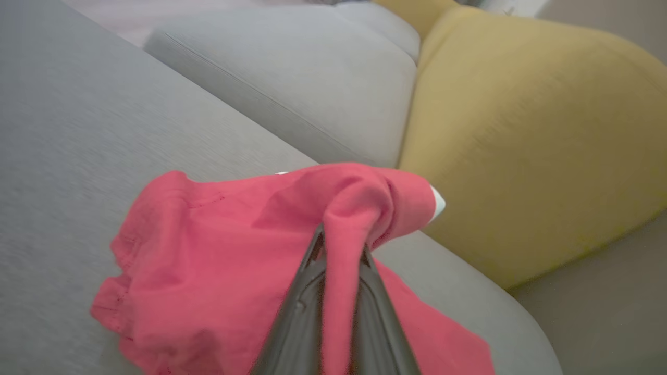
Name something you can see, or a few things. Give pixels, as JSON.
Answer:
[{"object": "red garment", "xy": [229, 250]}]

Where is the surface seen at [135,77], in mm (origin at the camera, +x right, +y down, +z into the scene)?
(-227, -150, 285)

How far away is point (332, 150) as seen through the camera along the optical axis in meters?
0.488

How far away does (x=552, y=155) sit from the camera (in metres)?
0.337

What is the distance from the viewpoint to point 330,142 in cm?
48.6

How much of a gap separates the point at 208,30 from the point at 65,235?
1.639 ft

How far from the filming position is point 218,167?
24.9 centimetres

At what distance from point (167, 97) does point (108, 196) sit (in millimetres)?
160

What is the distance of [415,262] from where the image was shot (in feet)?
1.015

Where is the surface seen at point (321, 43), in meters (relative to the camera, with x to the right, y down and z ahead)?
(-0.035, -0.449, 0.693)

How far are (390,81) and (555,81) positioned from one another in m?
0.542

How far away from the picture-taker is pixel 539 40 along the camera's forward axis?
0.365 m

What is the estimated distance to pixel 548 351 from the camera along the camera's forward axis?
34.4 cm

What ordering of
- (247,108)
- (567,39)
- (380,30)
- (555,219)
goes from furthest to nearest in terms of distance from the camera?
(380,30) > (247,108) > (555,219) > (567,39)

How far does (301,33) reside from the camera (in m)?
0.676

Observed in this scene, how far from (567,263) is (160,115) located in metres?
0.651

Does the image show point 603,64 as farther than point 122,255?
Yes

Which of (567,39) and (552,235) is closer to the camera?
(567,39)
